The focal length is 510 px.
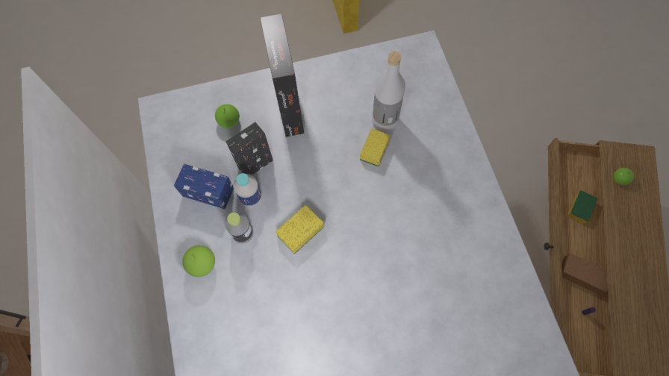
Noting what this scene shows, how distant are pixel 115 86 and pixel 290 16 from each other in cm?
96.0

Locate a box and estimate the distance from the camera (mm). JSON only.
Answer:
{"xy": [250, 149], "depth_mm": 1285}

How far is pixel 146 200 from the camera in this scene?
79.62 inches

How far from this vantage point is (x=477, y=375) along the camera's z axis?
1197 mm

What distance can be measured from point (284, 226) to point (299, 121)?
292mm

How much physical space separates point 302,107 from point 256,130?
251 millimetres

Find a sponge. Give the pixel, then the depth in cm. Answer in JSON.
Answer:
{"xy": [375, 147], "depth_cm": 138.7}

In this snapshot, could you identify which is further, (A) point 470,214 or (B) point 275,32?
(A) point 470,214

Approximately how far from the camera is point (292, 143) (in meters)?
1.437

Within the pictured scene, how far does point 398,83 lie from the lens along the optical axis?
4.106ft

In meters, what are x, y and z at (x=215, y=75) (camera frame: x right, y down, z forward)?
(-0.597, -0.563, 2.539)

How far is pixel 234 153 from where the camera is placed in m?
1.251

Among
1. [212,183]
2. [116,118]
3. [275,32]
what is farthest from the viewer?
[116,118]

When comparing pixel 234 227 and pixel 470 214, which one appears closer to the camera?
pixel 234 227

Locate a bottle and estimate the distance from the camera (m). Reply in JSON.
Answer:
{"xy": [239, 227], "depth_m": 1.242}

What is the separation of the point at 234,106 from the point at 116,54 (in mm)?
1507

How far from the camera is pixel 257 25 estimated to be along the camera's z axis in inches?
104.41

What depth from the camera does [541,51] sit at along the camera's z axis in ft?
8.391

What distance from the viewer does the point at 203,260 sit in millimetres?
1243

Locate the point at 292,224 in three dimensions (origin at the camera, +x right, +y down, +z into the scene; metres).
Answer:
(-0.109, 0.093, 1.307)
